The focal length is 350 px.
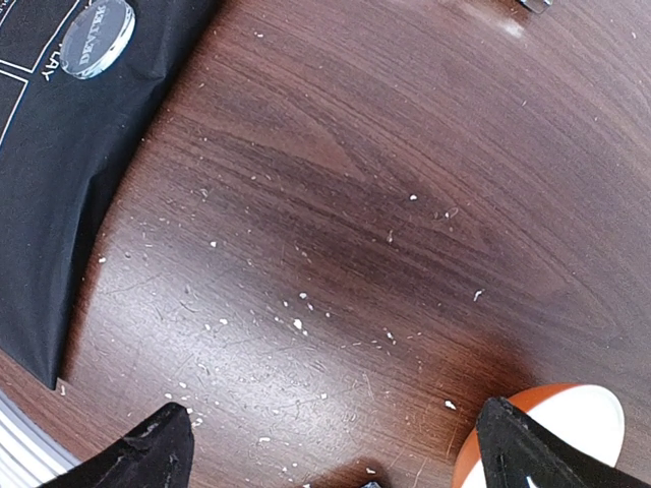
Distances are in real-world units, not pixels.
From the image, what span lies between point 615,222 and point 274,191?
235mm

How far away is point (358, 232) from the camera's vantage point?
0.179 m

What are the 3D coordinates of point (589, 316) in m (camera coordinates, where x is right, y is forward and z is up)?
(0.178, 0.188, -0.052)

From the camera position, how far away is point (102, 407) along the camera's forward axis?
17.1cm

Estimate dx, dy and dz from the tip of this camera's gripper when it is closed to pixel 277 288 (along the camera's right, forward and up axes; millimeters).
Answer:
(-29, 85, 30)

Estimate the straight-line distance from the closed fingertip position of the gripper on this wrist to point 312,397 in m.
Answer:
0.093

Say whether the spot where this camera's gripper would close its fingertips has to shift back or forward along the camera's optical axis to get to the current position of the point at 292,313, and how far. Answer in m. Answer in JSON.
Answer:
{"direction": "forward", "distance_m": 0.086}

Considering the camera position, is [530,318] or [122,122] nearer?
[122,122]

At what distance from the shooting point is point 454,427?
183 millimetres

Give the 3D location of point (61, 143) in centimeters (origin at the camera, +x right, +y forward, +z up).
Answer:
(-16.8, 16.4, 6.1)

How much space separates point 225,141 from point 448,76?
0.441 ft

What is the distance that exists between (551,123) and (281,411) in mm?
245

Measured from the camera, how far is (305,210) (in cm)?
17.8

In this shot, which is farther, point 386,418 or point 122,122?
point 386,418

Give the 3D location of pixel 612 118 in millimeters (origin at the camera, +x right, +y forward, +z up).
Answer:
(214, 189, 93)

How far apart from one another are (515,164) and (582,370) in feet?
0.504

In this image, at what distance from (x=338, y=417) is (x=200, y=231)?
12.8 cm

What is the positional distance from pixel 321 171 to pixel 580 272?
0.589ft

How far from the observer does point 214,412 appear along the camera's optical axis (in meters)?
0.175

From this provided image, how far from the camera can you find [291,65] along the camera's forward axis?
177 millimetres

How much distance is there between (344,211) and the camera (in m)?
0.179

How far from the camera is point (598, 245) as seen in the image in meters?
0.188

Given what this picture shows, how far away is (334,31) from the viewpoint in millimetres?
178

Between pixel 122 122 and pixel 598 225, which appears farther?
pixel 598 225

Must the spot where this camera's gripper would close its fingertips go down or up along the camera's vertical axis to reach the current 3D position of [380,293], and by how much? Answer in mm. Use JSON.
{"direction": "up", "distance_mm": 27}
